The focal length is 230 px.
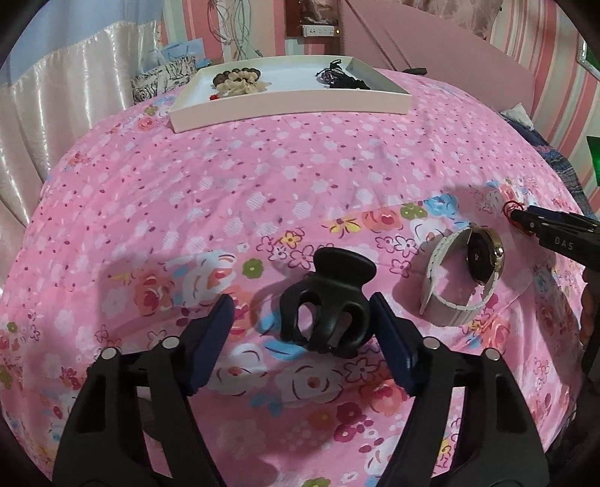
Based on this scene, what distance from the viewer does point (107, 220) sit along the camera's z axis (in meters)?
0.168

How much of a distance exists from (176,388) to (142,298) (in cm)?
10.8

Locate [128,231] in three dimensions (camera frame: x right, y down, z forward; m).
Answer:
(-0.149, -0.006, 0.162)

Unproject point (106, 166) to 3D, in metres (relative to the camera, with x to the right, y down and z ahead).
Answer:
(-0.251, -0.094, 0.211)

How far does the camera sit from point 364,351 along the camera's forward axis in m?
0.114

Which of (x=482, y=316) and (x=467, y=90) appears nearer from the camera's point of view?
(x=482, y=316)

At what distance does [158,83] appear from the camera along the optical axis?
47.1 cm

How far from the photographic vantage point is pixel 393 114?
282 mm

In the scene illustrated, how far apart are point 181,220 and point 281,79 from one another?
33.9cm

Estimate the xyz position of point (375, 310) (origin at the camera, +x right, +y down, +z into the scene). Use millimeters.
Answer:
(36, 34, 103)

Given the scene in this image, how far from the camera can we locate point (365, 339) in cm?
10.2

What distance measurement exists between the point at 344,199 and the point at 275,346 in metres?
0.119

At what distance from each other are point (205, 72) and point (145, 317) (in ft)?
1.538

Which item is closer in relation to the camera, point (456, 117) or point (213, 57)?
point (456, 117)

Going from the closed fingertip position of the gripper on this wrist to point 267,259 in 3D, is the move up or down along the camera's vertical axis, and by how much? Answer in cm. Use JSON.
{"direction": "up", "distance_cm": 2.1}

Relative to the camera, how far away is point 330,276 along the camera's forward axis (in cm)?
11.1

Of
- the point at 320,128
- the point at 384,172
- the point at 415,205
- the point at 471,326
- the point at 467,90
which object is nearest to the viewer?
the point at 471,326

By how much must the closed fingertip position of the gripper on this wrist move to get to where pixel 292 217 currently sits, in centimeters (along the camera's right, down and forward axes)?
(-0.5, -5.0, 3.8)

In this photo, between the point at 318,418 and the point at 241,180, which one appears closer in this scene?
the point at 318,418

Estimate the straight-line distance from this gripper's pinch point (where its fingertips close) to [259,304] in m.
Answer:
0.024

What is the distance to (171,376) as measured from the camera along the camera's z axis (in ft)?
0.179

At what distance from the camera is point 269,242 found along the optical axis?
0.512 ft

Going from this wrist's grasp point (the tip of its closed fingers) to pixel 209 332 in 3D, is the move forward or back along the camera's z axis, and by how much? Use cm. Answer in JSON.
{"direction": "back", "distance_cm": 4.9}

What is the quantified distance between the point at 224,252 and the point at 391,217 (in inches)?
4.93

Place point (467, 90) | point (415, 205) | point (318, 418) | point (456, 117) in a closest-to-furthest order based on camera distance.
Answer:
point (318, 418), point (415, 205), point (456, 117), point (467, 90)

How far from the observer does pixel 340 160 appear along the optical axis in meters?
0.208

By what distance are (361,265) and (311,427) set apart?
0.289 feet
